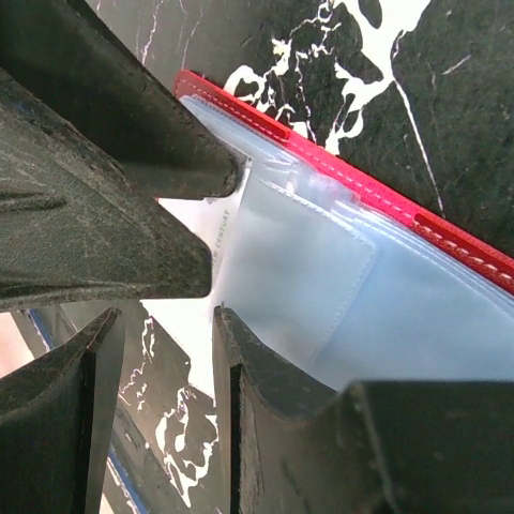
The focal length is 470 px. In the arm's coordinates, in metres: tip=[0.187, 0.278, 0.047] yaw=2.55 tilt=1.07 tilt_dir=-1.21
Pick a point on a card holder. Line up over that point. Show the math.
Card holder: at (363, 304)
Where the gripper would land: (244, 292)
Error right in the image ≈ 0.053 m
Error up in the image ≈ 0.016 m, ignoring height (the point only appears below the landing spot because of the viewpoint)
Image right, in the arm's axes = (cos(yaw), sin(yaw)) = (cos(2.55), sin(2.55)) = (-0.830, 0.558)
Image up, in the arm's axes = (-sin(yaw), cos(yaw)) = (-0.558, -0.830)
Move = error right · image right + error up · image up = 0.053 · (-0.830, 0.558) + 0.016 · (-0.558, -0.830) = (-0.053, 0.016) m
Goal = tip + move = (0.187, 0.278) + (-0.053, 0.016) = (0.134, 0.294) m
Length of the move = √((-0.053)² + 0.016²) = 0.055 m
Already lined up (within 0.02 m)? 0.055 ≥ 0.02, so no
